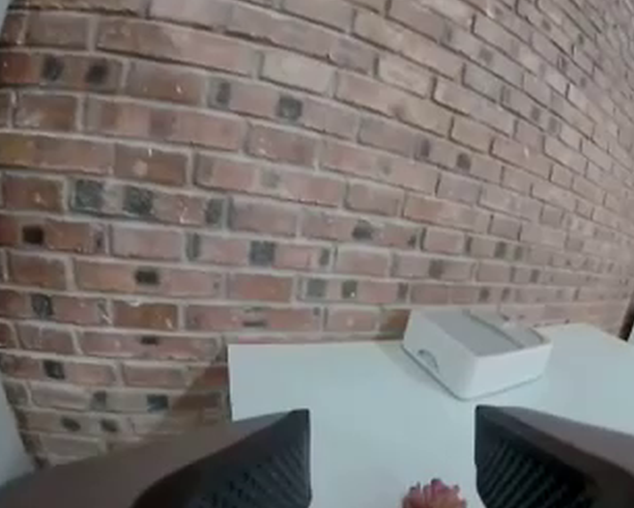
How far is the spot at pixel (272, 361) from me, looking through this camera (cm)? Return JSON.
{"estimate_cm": 52.2}
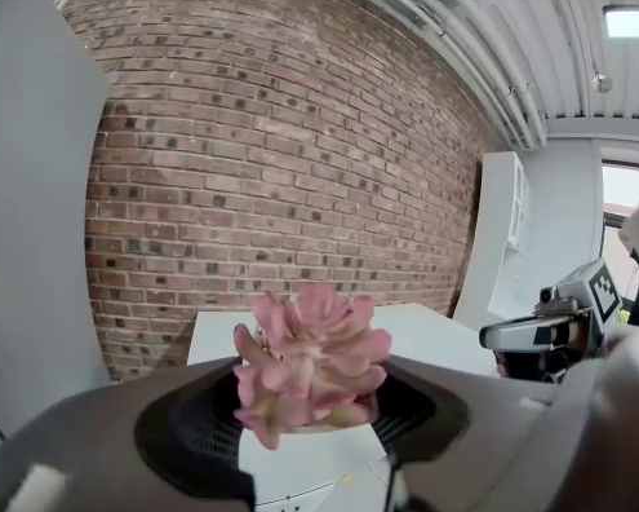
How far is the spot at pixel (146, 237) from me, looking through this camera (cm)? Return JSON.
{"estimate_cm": 50.6}
